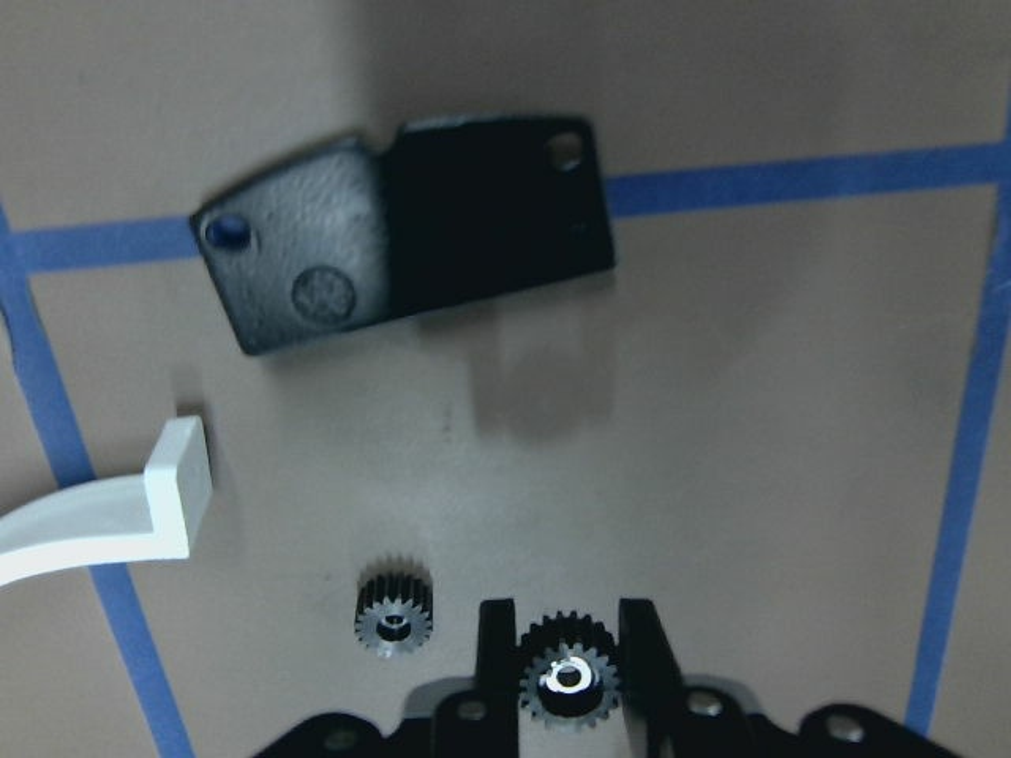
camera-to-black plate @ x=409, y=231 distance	0.157 m.
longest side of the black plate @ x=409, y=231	0.087 m.
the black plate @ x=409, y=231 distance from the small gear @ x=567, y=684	0.103 m.
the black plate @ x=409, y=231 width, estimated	0.037 m.
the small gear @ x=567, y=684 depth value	0.156 m.
